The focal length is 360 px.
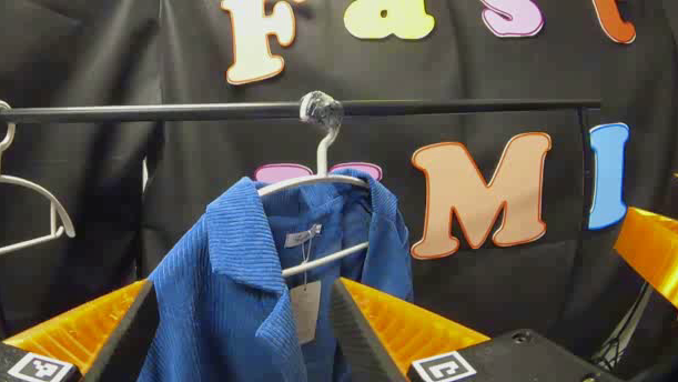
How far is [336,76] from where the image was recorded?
2.547ft

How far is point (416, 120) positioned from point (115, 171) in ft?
2.289

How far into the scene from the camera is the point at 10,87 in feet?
1.306

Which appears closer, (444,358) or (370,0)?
(444,358)

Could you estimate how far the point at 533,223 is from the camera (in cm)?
70.8

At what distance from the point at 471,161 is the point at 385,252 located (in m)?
0.425

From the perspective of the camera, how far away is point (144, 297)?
0.123 meters

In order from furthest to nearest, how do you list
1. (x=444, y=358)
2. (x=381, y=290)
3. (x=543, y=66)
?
1. (x=543, y=66)
2. (x=381, y=290)
3. (x=444, y=358)

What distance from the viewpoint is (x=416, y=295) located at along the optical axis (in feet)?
2.470

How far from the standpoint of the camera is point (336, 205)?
1.210 ft

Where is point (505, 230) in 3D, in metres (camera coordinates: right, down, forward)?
(0.366, 0.112, 0.715)

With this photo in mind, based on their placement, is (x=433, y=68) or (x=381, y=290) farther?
(x=433, y=68)

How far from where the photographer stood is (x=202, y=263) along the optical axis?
0.694 ft

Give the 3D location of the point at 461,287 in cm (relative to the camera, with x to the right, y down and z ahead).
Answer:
(27.9, 24.8, 73.9)

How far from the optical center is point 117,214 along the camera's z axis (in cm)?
72.1

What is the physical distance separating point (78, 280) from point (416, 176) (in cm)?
76.9

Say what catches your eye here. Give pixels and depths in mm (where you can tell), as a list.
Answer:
- white hanger (324, 177)
- black rail (158, 113): 271 mm
- blue shirt (234, 337): 220 mm

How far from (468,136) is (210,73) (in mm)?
666
